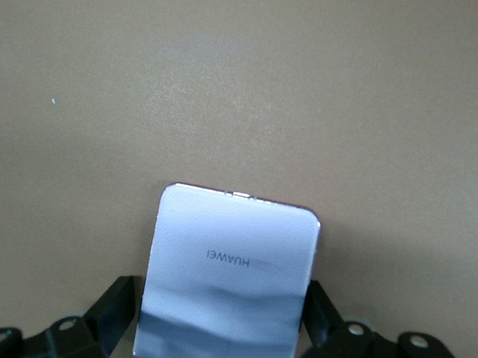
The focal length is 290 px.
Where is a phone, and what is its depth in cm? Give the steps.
Location: (231, 256)
Opposite edges: (148, 267), (305, 295)
Size in the image = sqrt((305 - 148)**2 + (295 - 267)**2) = 159 px
Actual size ~ 7.2 cm
Distance from the camera = focal length * actual size / size in the image = 290 * 7.2 / 159 = 13.1 cm
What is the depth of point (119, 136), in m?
0.150
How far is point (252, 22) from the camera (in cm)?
14.6
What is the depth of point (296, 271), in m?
0.127
